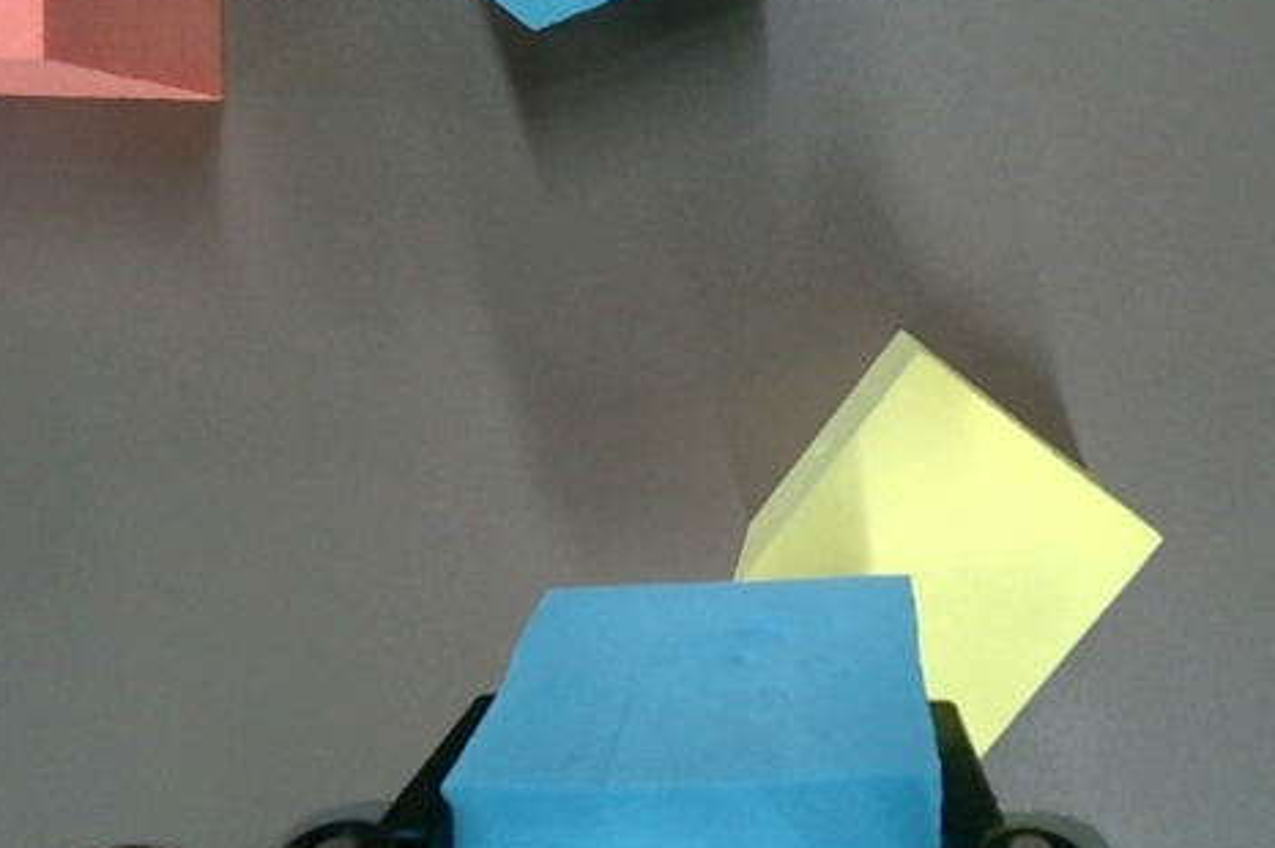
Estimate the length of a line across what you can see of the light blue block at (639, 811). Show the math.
True span ≈ 5.6 cm
Endpoints: (456, 818), (940, 801)
Span in the image = √((940 − 456)² + (818 − 801)²) = 484 px
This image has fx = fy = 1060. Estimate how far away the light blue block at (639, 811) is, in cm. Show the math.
Distance = focal length × true span / span in the image = 1060 × 5.6 / 484 = 12.3 cm
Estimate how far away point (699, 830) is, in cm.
12.1
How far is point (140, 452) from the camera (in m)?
0.273
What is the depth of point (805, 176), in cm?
25.8
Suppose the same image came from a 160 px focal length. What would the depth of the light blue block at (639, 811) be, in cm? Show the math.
Distance = focal length × true span / span in the image = 160 × 5.6 / 484 = 1.9 cm
